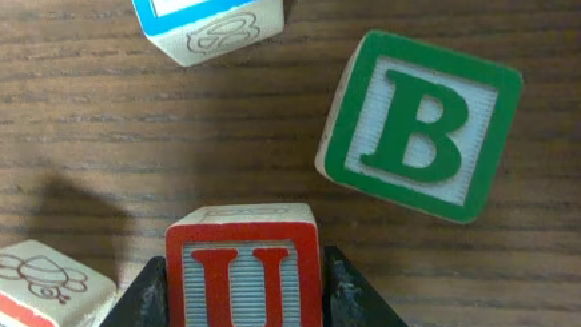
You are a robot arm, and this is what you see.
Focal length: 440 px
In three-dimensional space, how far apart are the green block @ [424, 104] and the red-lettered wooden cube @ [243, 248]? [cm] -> Somewhere around 4 centimeters.
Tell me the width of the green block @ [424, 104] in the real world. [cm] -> That'd be about 3 centimeters.
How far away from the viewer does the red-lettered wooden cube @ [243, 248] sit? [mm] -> It's 80 millimeters away.
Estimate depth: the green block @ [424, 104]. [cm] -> Depth: 8 centimeters.
